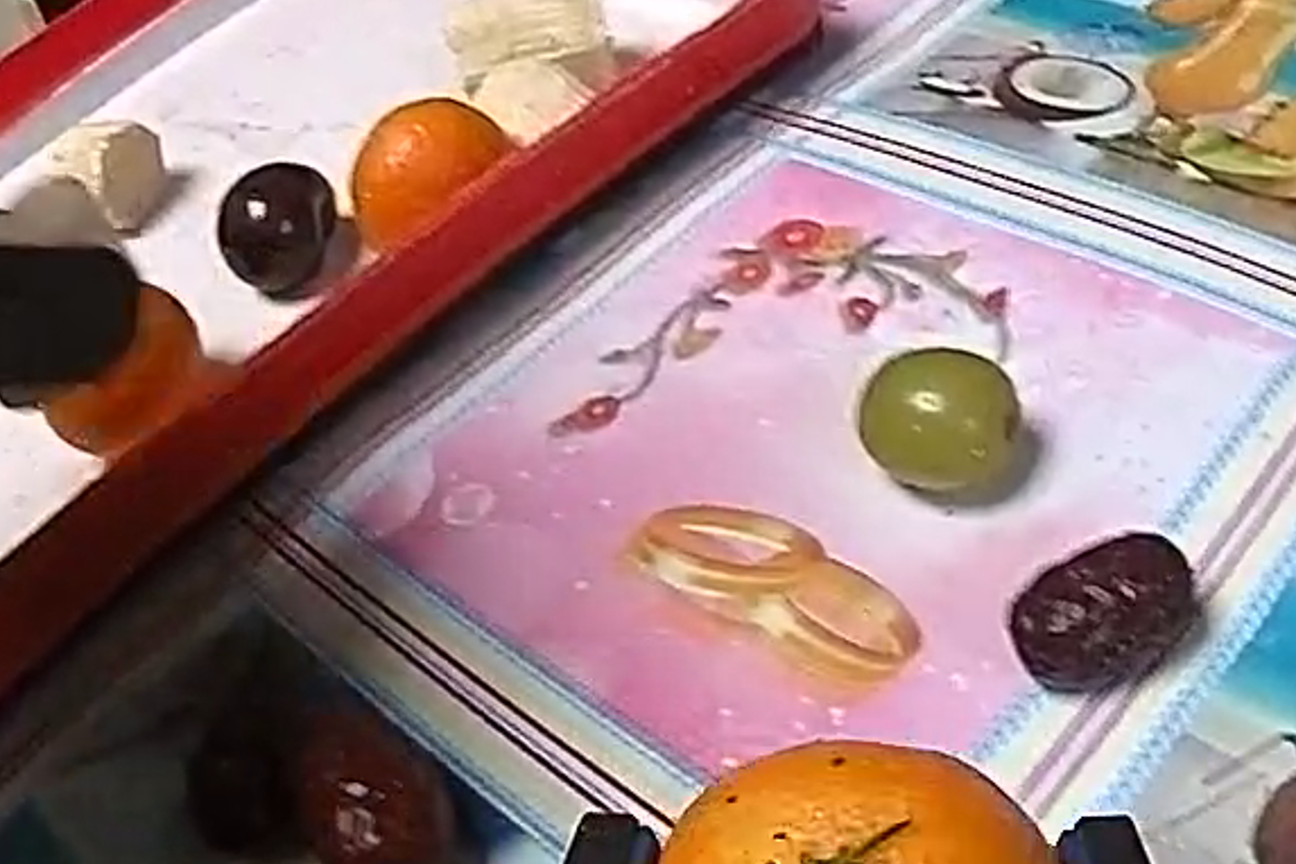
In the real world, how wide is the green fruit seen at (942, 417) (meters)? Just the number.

0.026

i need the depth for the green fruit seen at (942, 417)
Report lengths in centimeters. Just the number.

21.7

